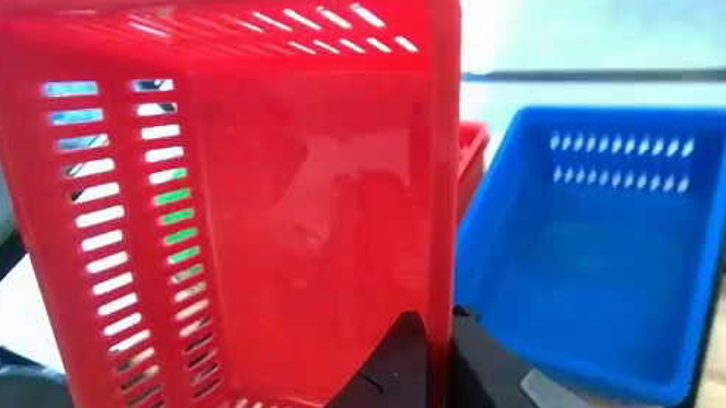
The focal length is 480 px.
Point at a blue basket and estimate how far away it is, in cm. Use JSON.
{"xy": [593, 234], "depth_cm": 29.1}
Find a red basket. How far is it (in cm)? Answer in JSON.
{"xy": [225, 118], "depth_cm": 17.2}
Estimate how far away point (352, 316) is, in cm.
17.9
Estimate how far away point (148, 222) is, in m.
0.171
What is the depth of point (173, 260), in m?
0.181
